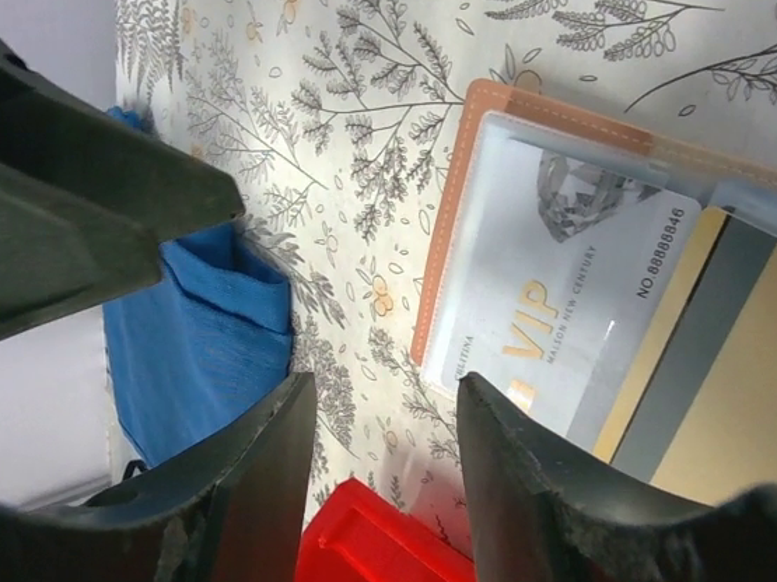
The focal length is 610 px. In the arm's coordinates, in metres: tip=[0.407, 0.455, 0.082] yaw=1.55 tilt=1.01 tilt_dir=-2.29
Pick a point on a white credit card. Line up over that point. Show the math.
White credit card: pixel (581, 234)
Where the gripper would land: (520, 336)
Offset right in the image ≈ 0.017 m
Offset up in the image ≈ 0.033 m
Image right, in the arm's axes = (cos(yaw), sin(yaw)) = (cos(1.55), sin(1.55)) = (0.021, 1.000)
Image up, in the arm's axes = (-sin(yaw), cos(yaw)) = (-1.000, 0.021)
Move = offset right × image right + offset up × image up = 0.017 × (0.021, 1.000) + 0.033 × (-1.000, 0.021) = (-0.033, 0.018) m
New position = tip + move = (0.407, 0.455) + (-0.033, 0.018) = (0.374, 0.473) m
Length of the move = √((-0.033)² + 0.018²) = 0.038 m
Lined up already (within 0.02 m)? 0.038 ≥ 0.02, so no
